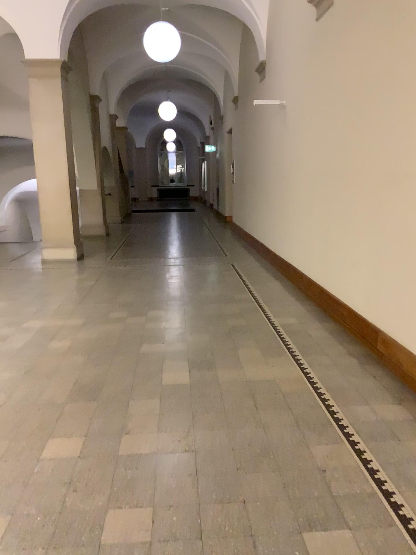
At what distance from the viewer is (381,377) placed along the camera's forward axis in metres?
3.20

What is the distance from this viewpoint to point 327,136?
4.73 metres

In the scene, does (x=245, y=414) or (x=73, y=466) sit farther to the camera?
(x=245, y=414)

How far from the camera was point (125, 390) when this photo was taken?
310 centimetres

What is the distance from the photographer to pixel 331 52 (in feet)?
14.9

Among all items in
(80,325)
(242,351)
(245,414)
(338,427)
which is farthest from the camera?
(80,325)

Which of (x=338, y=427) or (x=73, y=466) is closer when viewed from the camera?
(x=73, y=466)

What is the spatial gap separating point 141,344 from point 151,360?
1.16 feet

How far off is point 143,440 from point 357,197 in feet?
8.78

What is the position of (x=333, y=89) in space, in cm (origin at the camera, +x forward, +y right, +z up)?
(449, 123, 177)

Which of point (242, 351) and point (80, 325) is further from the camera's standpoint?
point (80, 325)

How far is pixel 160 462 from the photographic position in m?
2.33

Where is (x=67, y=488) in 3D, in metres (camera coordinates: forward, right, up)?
(2.13, -0.65, -1.00)

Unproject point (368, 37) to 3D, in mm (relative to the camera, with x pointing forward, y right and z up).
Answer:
(3684, 1284, 1867)

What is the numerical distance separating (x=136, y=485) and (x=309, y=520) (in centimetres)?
79

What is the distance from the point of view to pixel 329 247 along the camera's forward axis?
15.6 feet

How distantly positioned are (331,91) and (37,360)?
367 centimetres

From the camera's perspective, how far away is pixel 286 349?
3781 millimetres

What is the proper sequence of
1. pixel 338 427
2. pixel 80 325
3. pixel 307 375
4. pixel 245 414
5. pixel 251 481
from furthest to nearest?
pixel 80 325, pixel 307 375, pixel 245 414, pixel 338 427, pixel 251 481

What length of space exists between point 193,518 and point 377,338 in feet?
6.98

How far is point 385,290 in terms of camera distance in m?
3.45

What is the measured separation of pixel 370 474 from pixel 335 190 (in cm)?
293

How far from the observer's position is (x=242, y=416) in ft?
9.04
